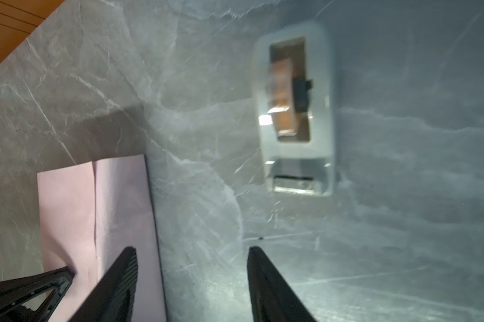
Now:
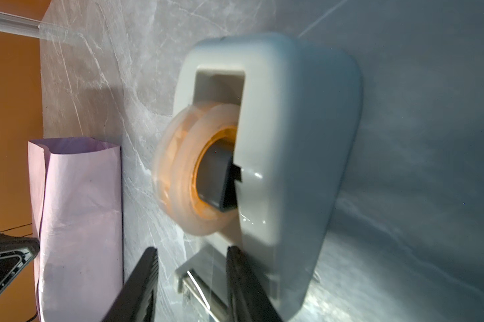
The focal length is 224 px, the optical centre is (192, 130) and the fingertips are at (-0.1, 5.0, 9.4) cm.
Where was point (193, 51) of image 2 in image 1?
[264, 38]
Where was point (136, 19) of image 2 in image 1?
[154, 48]
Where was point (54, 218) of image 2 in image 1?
[109, 220]
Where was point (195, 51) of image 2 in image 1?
[265, 38]
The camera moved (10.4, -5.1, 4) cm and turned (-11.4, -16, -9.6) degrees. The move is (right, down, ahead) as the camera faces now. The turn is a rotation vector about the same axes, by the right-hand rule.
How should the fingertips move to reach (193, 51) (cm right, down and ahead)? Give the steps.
In image 1: (264, 38)
Lens distortion: small
Corrected for the turn = (264, 38) rotated by (11.4, 16, 9.6) degrees = (381, -17)
Shift in x = 381 − 193 = 188 px
Pixels from centre = 381 − 192 = 189 px
Depth = (focal length × move right − pixels from centre × move ahead) ÷ shift = (224 × 10.4 − 189 × 4) ÷ 188 = (2329.6 − 756) ÷ 188 = 1573.6 ÷ 188 = 8.4 cm
Right of the camera ≈ 0.0 cm
Down from the camera ≈ -2.8 cm
Offset = (right, down, depth) − fingertips = (0.0, -2.8, 8.4) − (-0.1, 5.0, 9.4) = (0.1, -7.8, -1.0) cm
Is that point where the fingertips would close? no
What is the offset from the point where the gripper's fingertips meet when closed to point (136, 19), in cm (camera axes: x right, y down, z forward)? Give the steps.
In image 1: (154, 48)
Lens distortion: small
Corrected for the turn = (154, 48) rotated by (11.4, 16, 9.6) degrees = (236, -8)
Shift in x = 236 − 136 = 100 px
Pixels from centre = 236 − 192 = 44 px
Depth = (focal length × move right − pixels from centre × move ahead) ÷ shift = (224 × 10.4 − 44 × 4) ÷ 100 = (2329.6 − 176) ÷ 100 = 2153.6 ÷ 100 = 21.5 cm
Right of the camera ≈ -5.4 cm
Down from the camera ≈ -10.0 cm
Offset = (right, down, depth) − fingertips = (-5.4, -10.0, 21.5) − (-0.1, 5.0, 9.4) = (-5.3, -15.0, 12.1) cm
Is that point where the fingertips would close? no
